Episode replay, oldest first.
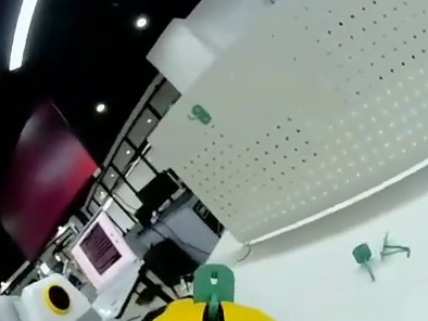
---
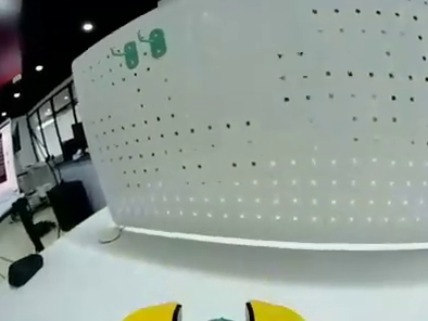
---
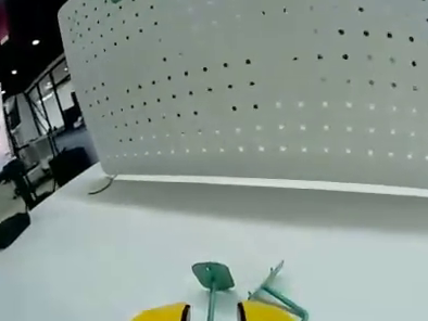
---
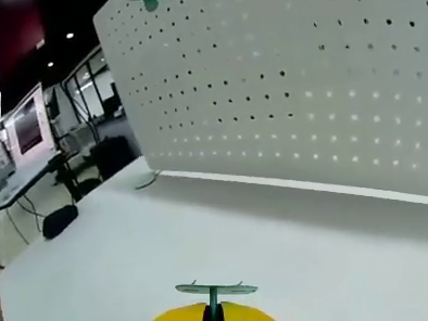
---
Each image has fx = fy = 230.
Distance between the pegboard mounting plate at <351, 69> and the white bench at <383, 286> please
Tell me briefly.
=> Estimated: 20.7 centimeters.
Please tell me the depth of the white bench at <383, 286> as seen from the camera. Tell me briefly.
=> 13.1 centimeters, roughly.
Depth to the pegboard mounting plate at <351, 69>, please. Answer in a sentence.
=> It's 19.2 centimeters away.
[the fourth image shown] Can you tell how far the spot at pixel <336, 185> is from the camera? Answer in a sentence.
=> It's 27.4 centimeters away.
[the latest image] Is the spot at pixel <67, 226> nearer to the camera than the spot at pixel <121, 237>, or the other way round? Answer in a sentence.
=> Pretty sure it's the spot at pixel <121, 237>.
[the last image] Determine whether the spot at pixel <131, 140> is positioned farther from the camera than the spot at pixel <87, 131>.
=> no
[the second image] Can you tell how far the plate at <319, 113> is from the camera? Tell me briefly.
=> About 23.8 centimeters.
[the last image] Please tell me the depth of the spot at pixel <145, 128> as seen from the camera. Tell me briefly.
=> 42.7 centimeters from the camera.
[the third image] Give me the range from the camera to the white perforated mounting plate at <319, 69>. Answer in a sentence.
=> That's 20.2 centimeters.
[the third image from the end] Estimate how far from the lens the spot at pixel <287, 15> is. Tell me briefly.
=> 21.6 centimeters, roughly.
